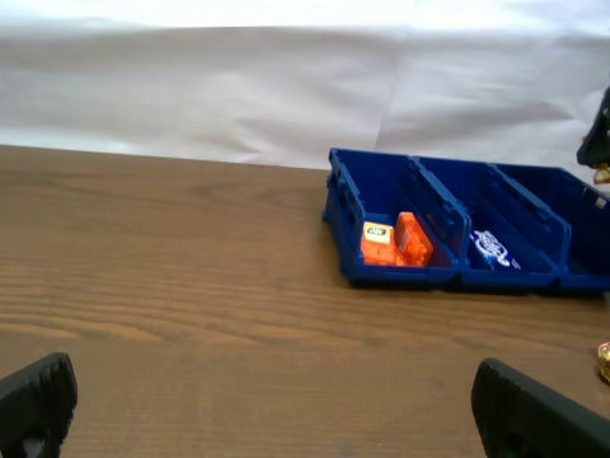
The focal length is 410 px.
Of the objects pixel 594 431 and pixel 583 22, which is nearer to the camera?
pixel 594 431

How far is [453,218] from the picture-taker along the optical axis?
39.4 cm

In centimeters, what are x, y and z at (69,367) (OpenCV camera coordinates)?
(-5.7, 3.4, 9.4)

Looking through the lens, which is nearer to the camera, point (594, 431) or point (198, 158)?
point (594, 431)

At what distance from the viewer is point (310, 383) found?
29.7 cm

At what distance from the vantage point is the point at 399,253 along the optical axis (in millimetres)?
418

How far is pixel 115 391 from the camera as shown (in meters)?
0.26

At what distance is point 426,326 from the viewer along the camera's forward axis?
370 millimetres

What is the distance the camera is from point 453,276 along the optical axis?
39.4cm

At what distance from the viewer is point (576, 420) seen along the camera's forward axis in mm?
69

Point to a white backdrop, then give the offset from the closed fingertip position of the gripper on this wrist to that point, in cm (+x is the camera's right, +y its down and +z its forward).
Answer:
(187, 76), offset (-14.4, -23.4, 42.8)

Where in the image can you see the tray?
(502, 283)

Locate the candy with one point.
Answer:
[605, 176]

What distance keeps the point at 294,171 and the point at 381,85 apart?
0.17 m

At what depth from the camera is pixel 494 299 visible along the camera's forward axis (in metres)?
0.42

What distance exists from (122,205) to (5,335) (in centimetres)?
20.2

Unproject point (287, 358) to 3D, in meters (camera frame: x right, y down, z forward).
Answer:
(-0.013, 0.098, 0.313)

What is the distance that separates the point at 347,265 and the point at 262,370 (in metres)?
0.14

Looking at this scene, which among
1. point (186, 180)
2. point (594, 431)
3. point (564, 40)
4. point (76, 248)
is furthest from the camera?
point (564, 40)

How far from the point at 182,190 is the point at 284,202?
5.05 inches
